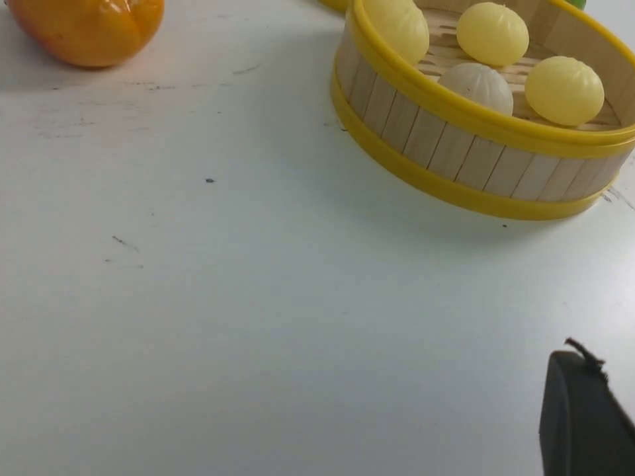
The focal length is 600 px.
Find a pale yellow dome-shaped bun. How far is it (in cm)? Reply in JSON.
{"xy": [564, 90], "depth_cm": 40.7}
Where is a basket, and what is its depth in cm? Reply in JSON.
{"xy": [517, 167], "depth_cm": 35.4}
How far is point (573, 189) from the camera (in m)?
0.380
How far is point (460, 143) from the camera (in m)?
0.348
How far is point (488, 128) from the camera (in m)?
0.337
